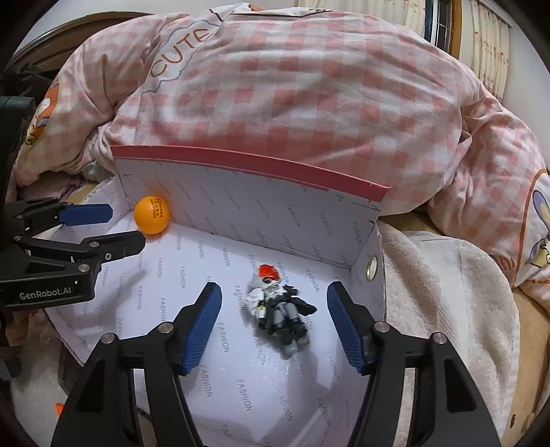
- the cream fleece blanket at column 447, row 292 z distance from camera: 148 millimetres
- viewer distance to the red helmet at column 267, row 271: 154 millimetres
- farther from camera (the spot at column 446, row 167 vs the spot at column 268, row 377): The spot at column 446, row 167
